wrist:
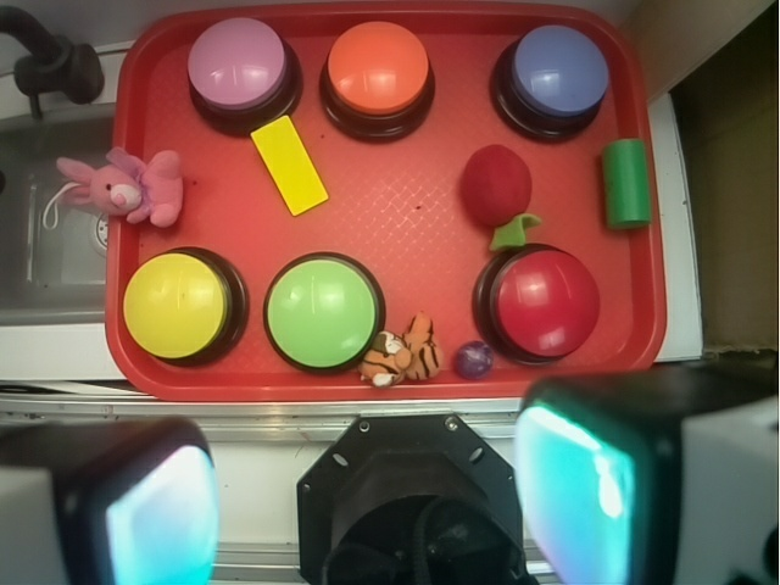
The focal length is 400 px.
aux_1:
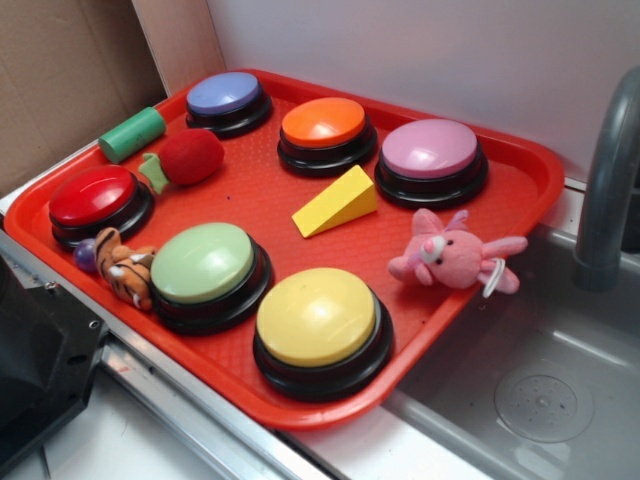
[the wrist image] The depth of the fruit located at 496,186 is 26.2 cm.
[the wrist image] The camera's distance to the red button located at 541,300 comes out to 26.5 cm.
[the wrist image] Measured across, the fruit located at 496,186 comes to 4.9 cm.
